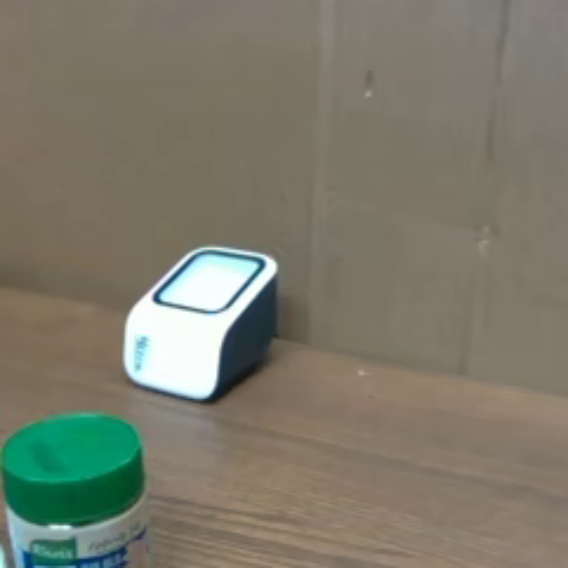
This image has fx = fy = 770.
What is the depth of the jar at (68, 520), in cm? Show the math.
Real size ≈ 6.3 cm
Edges: (10, 527), (146, 511)
Size in the image = √((146 − 10)² + (527 − 511)²) = 137 px
Depth = focal length × real size / size in the image = 770 × 6.3 / 137 = 35.4 cm
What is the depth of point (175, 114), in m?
0.70
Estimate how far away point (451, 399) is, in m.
0.60
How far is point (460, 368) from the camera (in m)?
0.65
